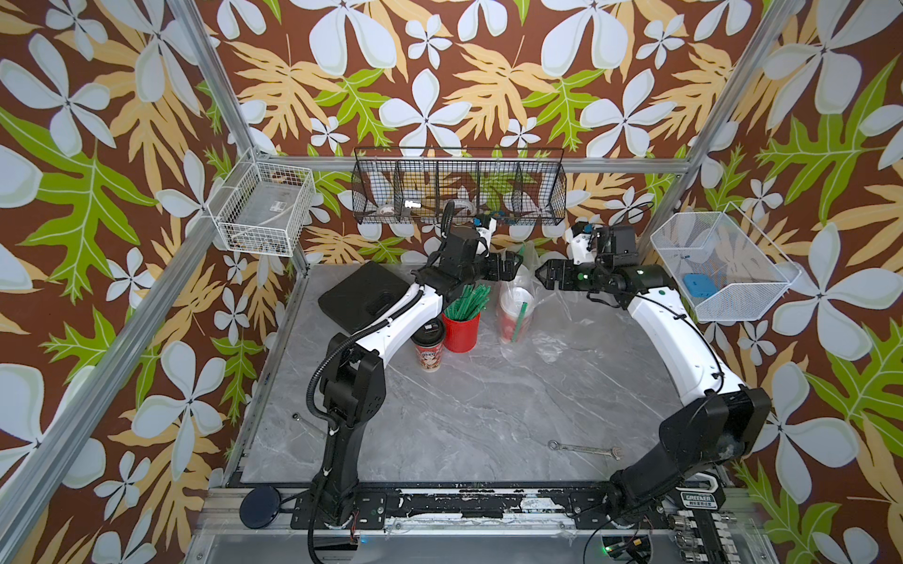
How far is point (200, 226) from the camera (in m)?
0.73
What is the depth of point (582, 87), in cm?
81.2
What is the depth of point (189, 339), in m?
0.71
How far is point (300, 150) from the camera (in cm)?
93.1
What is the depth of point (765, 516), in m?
0.73
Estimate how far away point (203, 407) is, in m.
0.77
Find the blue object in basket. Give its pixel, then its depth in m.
(701, 285), 0.815 m
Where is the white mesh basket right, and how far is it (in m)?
(722, 268), 0.852 m
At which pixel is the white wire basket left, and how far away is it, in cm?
(258, 207), 88.0 cm
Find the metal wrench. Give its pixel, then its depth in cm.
(554, 444), 84.9 cm
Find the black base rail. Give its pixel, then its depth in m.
(384, 506), 0.759 m
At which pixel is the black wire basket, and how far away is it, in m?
(415, 185), 1.011 m
